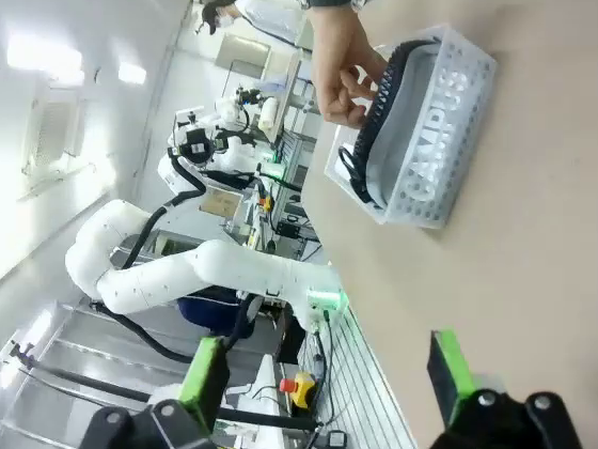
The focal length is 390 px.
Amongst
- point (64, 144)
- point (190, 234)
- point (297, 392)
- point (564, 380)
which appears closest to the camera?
point (564, 380)

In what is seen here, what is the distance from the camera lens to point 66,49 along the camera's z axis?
7.083 feet

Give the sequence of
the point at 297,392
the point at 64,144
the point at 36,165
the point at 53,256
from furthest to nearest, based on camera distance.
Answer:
the point at 53,256, the point at 64,144, the point at 36,165, the point at 297,392

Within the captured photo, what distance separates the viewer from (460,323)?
32.2cm

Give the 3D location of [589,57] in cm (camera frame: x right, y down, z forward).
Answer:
(22.9, -13.2, 22.0)

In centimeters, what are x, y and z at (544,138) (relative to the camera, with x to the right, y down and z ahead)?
(20.2, -7.1, 26.7)

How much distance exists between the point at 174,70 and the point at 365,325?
4835 millimetres

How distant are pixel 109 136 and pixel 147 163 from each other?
140.6 centimetres

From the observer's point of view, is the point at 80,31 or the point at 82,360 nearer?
the point at 80,31

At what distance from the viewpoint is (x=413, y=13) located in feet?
1.968

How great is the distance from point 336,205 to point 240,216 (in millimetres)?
2427

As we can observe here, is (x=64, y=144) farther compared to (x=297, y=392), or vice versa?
(x=64, y=144)

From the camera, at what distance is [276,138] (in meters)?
2.285

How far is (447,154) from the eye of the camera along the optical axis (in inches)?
14.36

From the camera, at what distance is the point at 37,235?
8.042 ft

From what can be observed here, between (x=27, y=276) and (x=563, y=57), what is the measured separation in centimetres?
329.3

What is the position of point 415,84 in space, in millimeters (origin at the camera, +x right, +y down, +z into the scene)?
(126, -151, 384)

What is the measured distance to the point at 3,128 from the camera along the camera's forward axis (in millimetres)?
1739

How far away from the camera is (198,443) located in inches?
3.64

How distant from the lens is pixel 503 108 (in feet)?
1.076

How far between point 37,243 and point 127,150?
6.090 ft

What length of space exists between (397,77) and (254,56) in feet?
14.267

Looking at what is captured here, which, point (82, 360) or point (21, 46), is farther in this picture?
point (82, 360)
